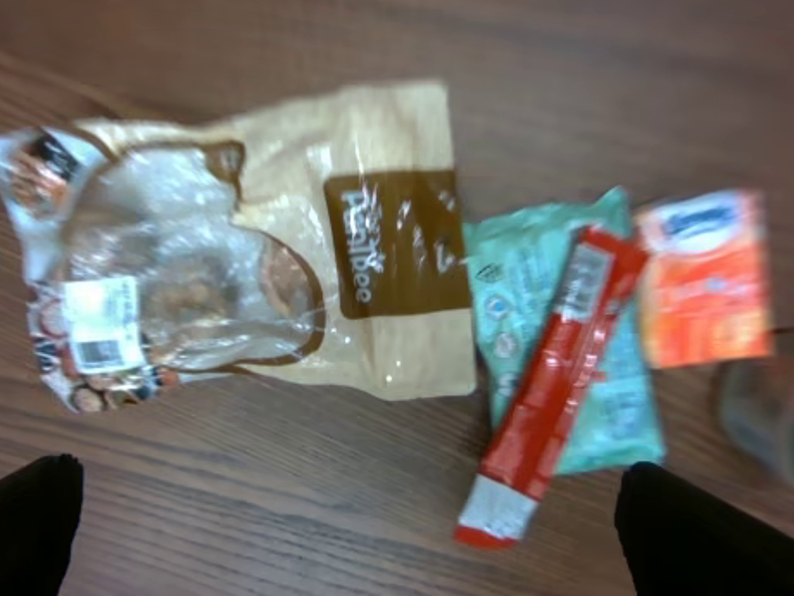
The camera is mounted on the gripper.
Taking its longest dimension, the orange Kleenex tissue pack at pixel (x=705, y=285) measures about 7.4 cm.
Judging from the image, the red wrapper at pixel (x=608, y=258) is about 15.3 cm long.
The width across the orange Kleenex tissue pack at pixel (x=705, y=285) works out to 5.2 cm.
Measured across, the red wrapper at pixel (x=608, y=258) comes to 2.6 cm.
